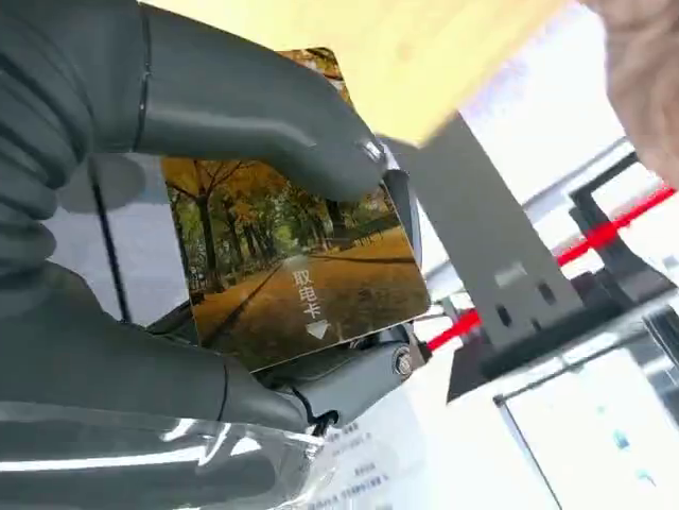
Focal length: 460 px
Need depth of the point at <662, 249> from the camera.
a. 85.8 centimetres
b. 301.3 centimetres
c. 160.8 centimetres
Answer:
b
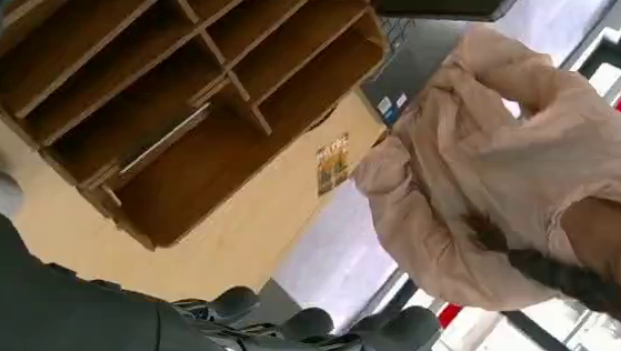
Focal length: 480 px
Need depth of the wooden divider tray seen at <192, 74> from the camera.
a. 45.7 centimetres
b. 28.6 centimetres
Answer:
b
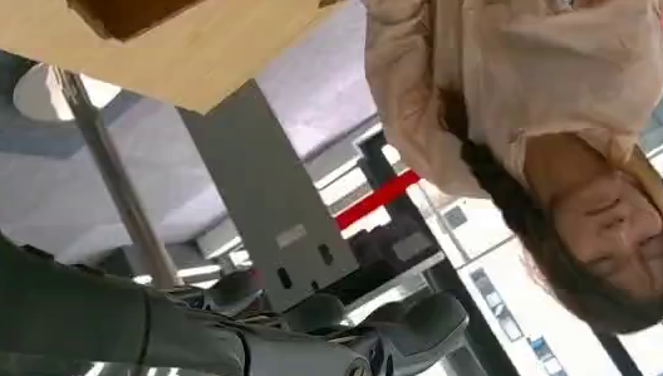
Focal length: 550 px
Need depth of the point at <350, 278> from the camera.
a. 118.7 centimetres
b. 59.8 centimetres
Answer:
a
